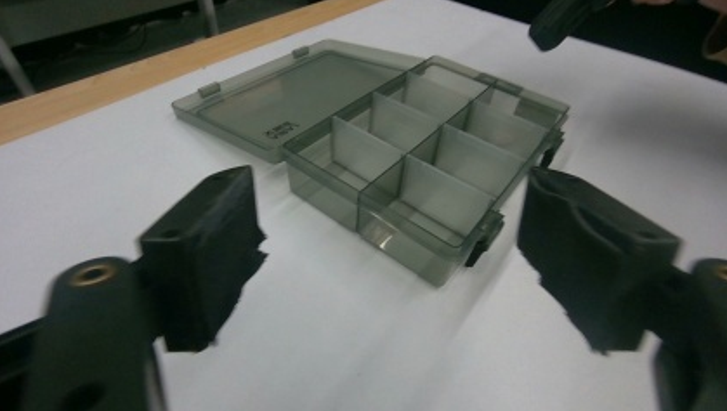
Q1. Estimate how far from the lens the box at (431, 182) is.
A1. About 244 mm.

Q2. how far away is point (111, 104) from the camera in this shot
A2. About 333 mm.

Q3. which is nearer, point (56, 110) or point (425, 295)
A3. Point (425, 295).

